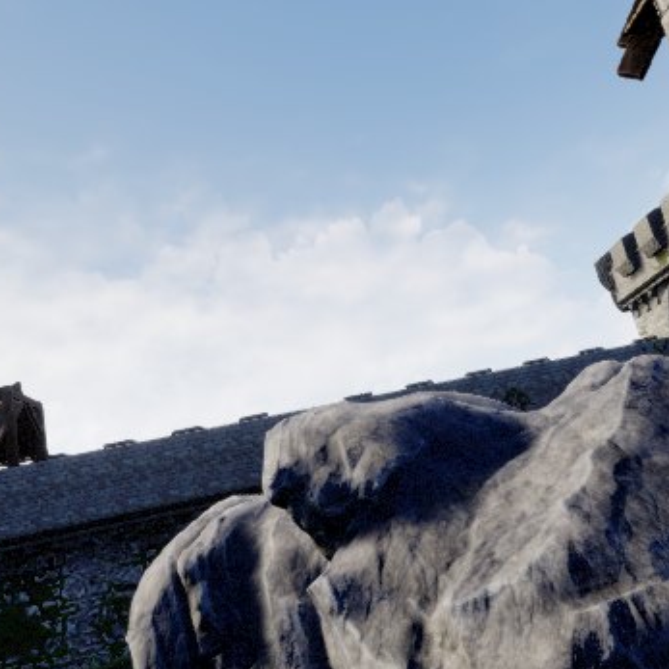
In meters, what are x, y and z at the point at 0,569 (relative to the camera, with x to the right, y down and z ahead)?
(-11.95, 8.60, 22.71)

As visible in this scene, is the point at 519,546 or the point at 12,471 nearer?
the point at 519,546

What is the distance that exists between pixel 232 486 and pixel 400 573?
2130 cm

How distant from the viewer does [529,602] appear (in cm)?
244

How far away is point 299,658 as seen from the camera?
4.10 meters

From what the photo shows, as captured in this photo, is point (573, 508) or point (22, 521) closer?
point (573, 508)

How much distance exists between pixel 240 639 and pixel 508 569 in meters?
2.69

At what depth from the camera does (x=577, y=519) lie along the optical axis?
2.75 metres

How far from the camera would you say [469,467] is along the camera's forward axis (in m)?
3.89

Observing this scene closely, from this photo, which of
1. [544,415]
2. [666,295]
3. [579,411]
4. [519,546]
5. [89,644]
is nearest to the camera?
[519,546]

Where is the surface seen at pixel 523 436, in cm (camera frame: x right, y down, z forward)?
(140, 77, 440)

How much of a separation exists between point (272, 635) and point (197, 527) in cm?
152

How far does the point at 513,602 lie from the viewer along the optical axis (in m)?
2.48

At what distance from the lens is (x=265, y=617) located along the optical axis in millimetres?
4501

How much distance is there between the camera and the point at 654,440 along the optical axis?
3396mm

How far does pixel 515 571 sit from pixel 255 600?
8.90 ft

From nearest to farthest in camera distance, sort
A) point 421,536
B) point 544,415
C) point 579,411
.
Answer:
1. point 421,536
2. point 579,411
3. point 544,415

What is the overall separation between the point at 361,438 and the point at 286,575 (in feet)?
4.79

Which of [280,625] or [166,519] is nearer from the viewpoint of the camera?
[280,625]

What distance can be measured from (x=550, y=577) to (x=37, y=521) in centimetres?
2425

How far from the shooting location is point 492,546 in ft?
9.59

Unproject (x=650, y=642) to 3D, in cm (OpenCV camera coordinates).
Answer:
(117, 115, 214)

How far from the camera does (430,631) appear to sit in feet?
9.18
